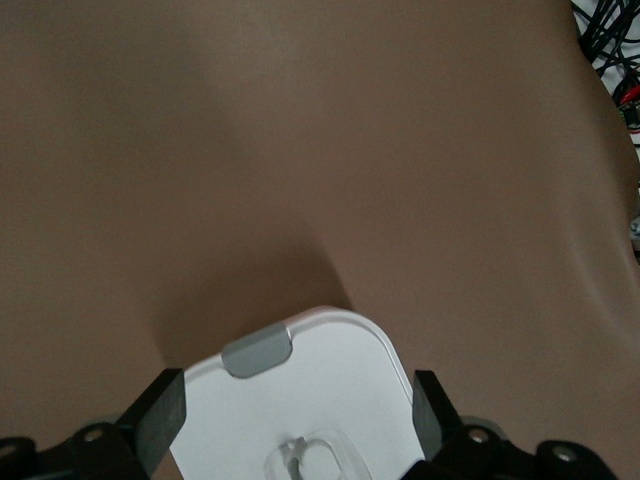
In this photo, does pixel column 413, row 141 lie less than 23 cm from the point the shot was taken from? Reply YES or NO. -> NO
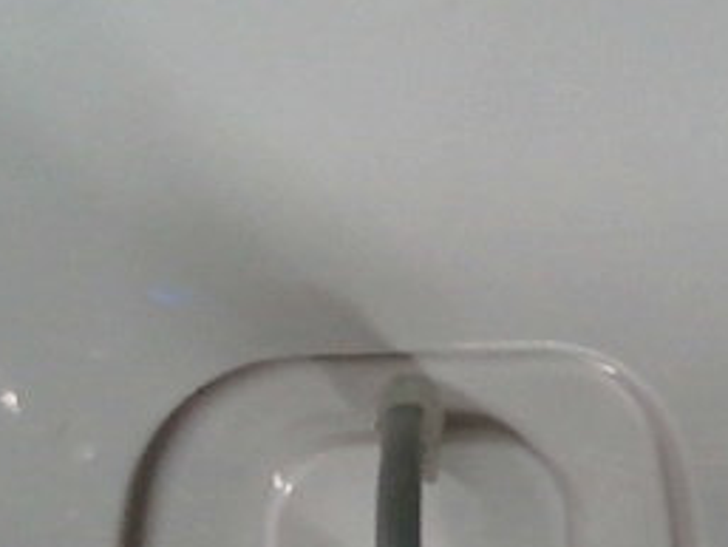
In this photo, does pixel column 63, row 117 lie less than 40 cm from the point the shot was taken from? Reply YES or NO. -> YES
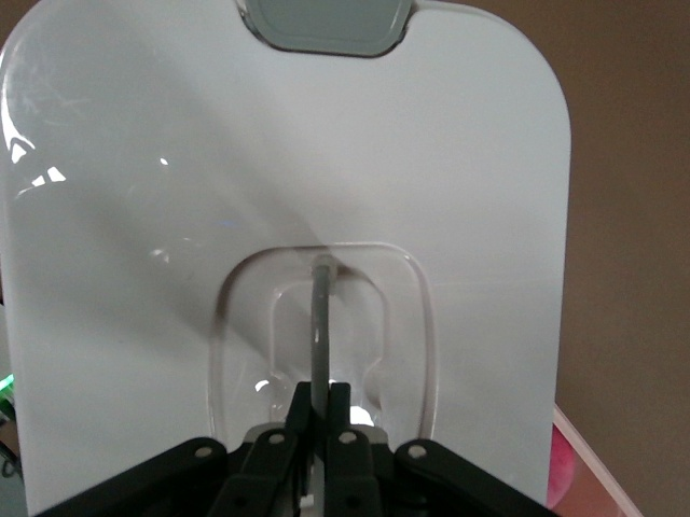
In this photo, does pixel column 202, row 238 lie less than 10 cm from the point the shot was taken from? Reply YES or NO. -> NO
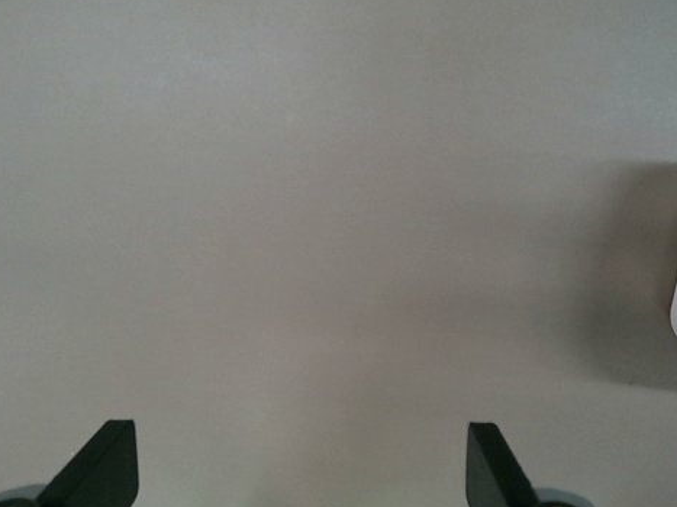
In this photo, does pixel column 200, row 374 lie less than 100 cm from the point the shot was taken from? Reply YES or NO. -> YES
